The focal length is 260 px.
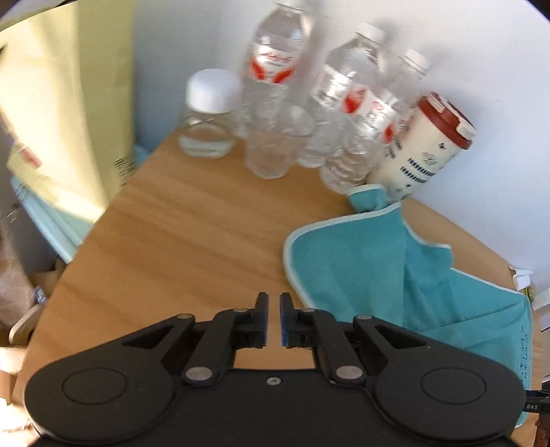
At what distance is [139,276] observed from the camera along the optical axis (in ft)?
0.750

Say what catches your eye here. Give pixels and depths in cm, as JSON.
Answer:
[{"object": "white lid", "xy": [213, 90], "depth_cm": 23.8}, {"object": "red lid", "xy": [444, 122], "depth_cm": 22.5}]

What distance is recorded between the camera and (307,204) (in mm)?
341

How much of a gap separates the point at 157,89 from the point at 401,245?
1.501ft

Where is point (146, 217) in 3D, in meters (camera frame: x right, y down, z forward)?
(-0.149, -0.017, 0.264)

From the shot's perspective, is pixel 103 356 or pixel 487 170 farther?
pixel 487 170

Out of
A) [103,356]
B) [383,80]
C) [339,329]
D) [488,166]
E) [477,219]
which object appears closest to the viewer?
[103,356]

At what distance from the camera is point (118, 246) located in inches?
9.23

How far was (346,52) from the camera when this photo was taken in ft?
0.736

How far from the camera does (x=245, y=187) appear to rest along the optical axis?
1.067 feet

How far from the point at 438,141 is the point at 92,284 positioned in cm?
40.8

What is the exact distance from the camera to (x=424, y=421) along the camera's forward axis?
0.037m

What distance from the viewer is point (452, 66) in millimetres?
205

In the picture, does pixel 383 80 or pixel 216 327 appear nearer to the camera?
pixel 216 327

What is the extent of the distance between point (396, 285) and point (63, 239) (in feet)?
1.620

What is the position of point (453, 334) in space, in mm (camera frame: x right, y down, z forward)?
(257, 148, 285)

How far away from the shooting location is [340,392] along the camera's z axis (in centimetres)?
5.0

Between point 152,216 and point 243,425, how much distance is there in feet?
0.886
